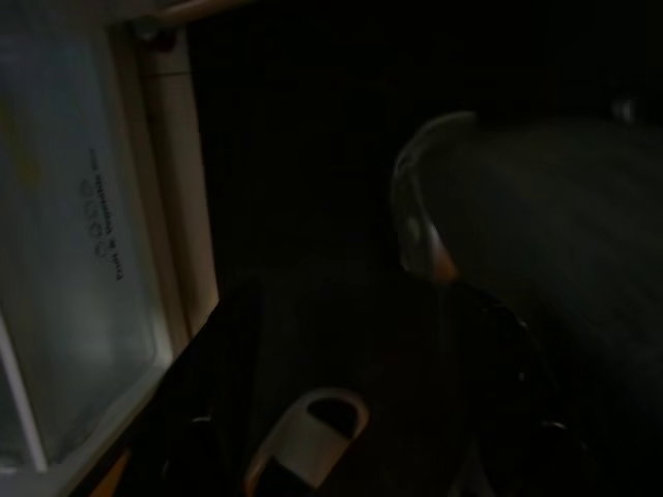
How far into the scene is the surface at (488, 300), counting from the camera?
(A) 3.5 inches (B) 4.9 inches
(A) 3.5 inches
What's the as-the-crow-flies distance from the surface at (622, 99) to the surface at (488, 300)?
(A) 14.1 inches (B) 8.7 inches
(A) 14.1 inches
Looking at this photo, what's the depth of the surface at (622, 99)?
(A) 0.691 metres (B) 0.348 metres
(B) 0.348 metres
